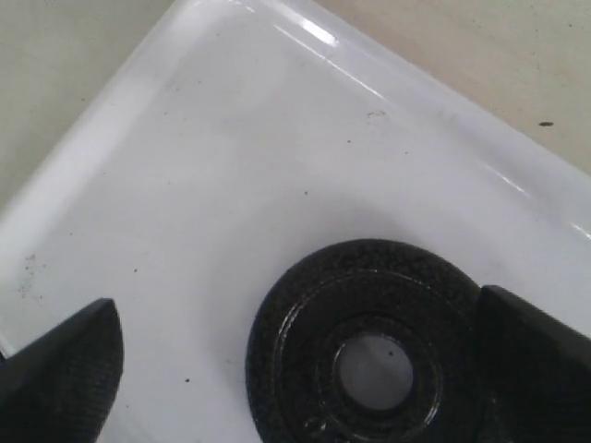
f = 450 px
alignment move for the tray @ [185, 139], in millimeters? Format: JSON Count left and down as positive.
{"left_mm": 48, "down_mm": -29}
Does the hand's line of travel pass the black plate @ [305, 333] at a distance of 10 millimeters or less? Format: JSON
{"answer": false}
How far forward is the tray @ [185, 139], measured from the fingertips along where the gripper points, in millimeters? Format: JSON
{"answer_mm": 98}
I need the approach-axis distance from the fingertips to the black plate @ [305, 333]. Give it in millimeters. Format: JSON
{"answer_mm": 34}
